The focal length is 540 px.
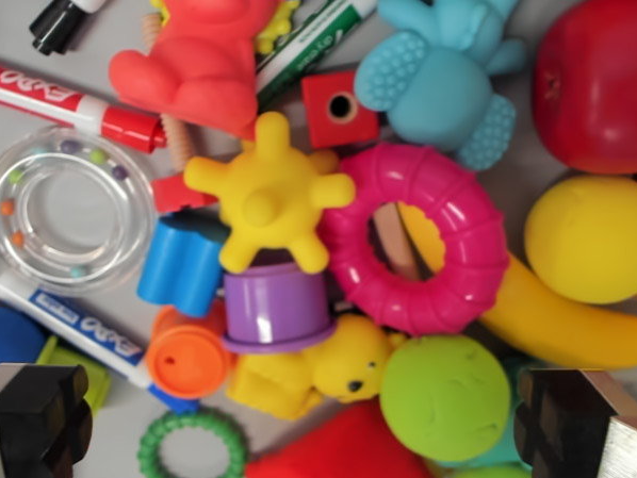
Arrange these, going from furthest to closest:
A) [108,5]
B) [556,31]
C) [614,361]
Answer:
1. [614,361]
2. [108,5]
3. [556,31]

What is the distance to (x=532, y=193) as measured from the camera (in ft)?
0.909

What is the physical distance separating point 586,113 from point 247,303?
0.539ft

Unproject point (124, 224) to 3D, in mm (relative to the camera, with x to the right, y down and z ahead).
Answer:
(-99, -8, 277)

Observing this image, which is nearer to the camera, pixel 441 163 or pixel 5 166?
pixel 441 163

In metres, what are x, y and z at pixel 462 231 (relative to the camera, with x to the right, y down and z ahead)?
(0.061, -0.003, 0.226)

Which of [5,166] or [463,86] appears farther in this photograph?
[5,166]

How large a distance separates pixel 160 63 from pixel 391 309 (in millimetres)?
150

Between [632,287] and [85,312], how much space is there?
274 millimetres

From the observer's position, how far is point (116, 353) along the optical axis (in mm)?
292

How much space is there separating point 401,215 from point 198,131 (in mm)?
109

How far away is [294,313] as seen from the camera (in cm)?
25.1

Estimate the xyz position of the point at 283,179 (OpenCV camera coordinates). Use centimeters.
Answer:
(-1.5, -2.6, 23.1)

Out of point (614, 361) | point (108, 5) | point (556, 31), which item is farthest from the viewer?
point (614, 361)

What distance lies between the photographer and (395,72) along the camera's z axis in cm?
22.4

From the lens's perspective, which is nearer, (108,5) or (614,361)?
(108,5)

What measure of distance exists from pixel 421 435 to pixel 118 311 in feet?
0.567

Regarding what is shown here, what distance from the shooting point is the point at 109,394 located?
31.6 cm

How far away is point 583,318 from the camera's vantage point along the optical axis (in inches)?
10.44

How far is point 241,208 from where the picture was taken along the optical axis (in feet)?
0.757

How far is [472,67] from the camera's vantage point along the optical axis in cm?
22.7

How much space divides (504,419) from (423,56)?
16.3 centimetres

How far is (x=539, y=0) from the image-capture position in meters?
0.249
